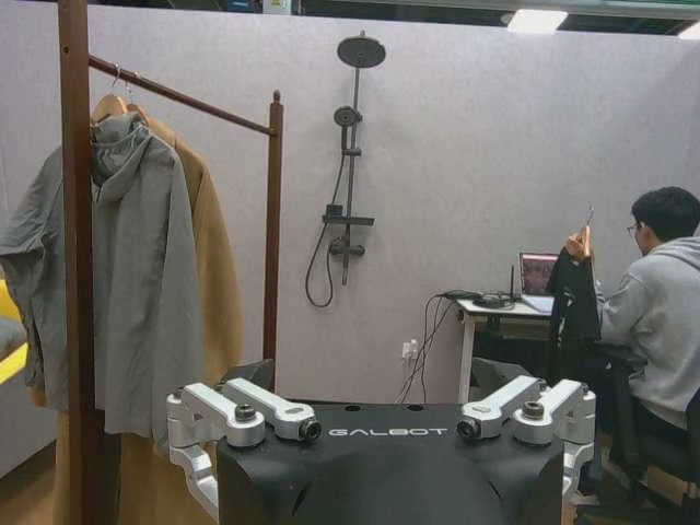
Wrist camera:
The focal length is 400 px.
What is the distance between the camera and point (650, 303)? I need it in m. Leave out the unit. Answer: 1.24
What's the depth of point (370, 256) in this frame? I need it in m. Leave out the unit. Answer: 2.16
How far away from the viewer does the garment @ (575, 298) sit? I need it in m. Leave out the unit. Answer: 1.35
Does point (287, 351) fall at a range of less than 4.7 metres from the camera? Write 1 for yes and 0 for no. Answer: 1
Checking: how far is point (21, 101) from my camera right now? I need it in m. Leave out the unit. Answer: 2.10
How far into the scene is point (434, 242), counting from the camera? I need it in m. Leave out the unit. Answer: 2.14
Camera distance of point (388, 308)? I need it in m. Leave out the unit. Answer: 2.18
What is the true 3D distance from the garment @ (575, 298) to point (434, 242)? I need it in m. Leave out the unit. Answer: 0.88
